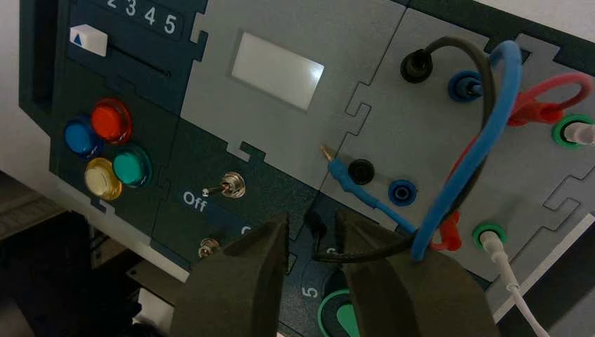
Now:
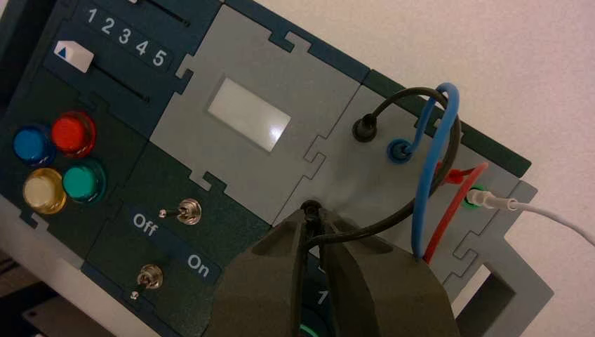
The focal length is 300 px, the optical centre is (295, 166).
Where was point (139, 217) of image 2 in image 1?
[188, 195]
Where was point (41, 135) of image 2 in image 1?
[85, 127]
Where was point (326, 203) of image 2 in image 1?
[377, 160]
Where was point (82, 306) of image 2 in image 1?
[166, 269]
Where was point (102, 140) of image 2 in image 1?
[138, 124]
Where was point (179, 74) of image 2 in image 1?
[194, 39]
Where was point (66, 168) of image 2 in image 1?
[113, 156]
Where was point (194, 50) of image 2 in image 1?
[204, 7]
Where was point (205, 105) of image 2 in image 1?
[227, 69]
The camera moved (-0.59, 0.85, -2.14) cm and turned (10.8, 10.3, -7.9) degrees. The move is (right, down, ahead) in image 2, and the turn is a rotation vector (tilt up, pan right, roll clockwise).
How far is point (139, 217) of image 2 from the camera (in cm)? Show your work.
In image 1: (188, 195)
Lens distortion: small
Corrected for the turn = (188, 195) rotated by (-10.8, -10.3, 7.9) degrees = (110, 238)
Parallax in x = 110 − 139 = -29 px
Pixels from centre = 110 − 295 = -185 px
Depth = (focal length × move right − pixels from centre × move ahead) ÷ parallax = (300 × (-0.59) − (-185) × (-2.14)) ÷ (-29) = (-177 − 395.9) ÷ (-29) = -572.9 ÷ (-29) = 19.8 cm
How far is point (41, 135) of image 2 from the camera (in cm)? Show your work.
In image 1: (85, 127)
Lens distortion: small
Corrected for the turn = (85, 127) rotated by (-10.8, -10.3, 7.9) degrees = (2, 146)
Parallax in x = 2 − 41 = -39 px
Pixels from centre = 2 − 295 = -293 px
Depth = (focal length × move right − pixels from centre × move ahead) ÷ parallax = (300 × (-0.59) − (-293) × (-2.14)) ÷ (-39) = (-177 − 627.02) ÷ (-39) = -804.02 ÷ (-39) = 20.6 cm
